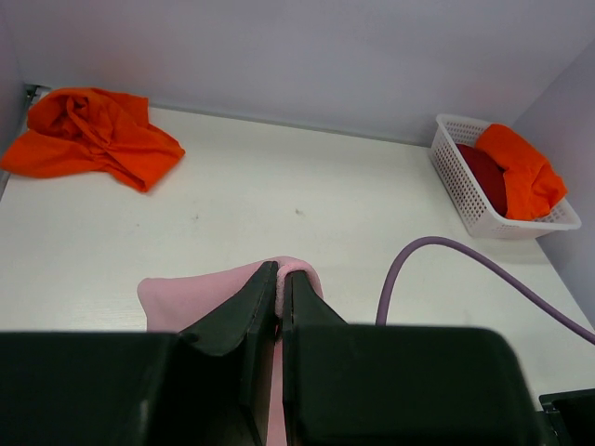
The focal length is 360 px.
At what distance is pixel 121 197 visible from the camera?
60.0 centimetres

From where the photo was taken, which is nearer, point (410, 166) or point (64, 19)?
point (64, 19)

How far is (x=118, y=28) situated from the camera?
64.6 cm

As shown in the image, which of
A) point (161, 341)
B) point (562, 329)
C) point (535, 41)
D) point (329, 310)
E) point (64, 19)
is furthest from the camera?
point (535, 41)

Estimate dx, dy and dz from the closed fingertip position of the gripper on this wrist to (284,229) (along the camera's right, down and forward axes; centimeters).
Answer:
(-1.1, -1.4, 51.4)

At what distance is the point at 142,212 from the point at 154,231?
44mm

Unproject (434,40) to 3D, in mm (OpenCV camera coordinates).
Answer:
(299, -400, 764)

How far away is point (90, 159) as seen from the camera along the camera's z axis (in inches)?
23.55

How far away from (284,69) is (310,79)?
2.61 inches

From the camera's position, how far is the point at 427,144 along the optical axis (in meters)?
0.983

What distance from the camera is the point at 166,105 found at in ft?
2.558

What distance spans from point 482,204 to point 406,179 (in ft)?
0.600

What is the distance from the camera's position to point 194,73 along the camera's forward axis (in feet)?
2.418

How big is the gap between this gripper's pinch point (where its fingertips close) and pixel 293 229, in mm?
522

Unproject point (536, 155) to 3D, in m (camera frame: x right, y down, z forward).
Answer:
(0.578, -0.174, 0.855)

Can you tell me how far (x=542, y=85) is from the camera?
90.7 cm

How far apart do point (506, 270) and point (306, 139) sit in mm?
525

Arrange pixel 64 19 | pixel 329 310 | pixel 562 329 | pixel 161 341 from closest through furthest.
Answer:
1. pixel 161 341
2. pixel 329 310
3. pixel 64 19
4. pixel 562 329

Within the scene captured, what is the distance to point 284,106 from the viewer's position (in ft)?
2.740

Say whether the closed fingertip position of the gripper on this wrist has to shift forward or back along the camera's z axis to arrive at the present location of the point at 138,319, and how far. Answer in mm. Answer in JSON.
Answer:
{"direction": "forward", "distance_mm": 346}

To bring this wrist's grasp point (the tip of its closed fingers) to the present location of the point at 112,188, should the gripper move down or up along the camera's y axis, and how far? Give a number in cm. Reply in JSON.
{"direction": "up", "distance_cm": 8.5}

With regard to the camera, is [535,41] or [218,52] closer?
[218,52]

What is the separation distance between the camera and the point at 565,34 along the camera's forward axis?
804 millimetres

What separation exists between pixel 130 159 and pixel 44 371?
2.107ft

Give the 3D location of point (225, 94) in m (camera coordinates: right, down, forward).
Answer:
(-0.149, -0.292, 0.787)

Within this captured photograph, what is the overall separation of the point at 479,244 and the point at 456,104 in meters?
0.368

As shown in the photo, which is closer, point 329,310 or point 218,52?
point 329,310
